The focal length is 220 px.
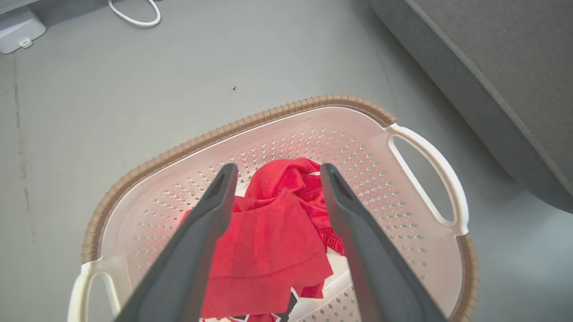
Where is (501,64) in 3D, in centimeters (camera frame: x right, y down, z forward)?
(26.4, -11.0, 25.6)

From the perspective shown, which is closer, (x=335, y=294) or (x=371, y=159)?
(x=371, y=159)

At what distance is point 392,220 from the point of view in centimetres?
25.5

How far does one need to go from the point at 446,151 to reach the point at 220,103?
408mm

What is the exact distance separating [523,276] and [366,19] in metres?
0.555

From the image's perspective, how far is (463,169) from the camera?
37.4cm

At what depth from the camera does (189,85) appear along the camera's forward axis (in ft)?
1.270

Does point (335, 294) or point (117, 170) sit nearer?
point (335, 294)

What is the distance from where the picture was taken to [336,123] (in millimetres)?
241

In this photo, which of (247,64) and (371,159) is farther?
(247,64)

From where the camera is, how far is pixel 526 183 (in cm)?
30.0

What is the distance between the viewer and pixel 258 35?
438mm

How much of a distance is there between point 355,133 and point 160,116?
0.314 meters

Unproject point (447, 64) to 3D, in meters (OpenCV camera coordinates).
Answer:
(0.244, -0.136, 0.324)

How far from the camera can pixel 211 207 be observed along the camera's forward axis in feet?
0.263

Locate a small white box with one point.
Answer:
(20,31)

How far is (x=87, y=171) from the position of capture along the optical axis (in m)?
0.324

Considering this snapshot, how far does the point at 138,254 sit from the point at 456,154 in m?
0.489
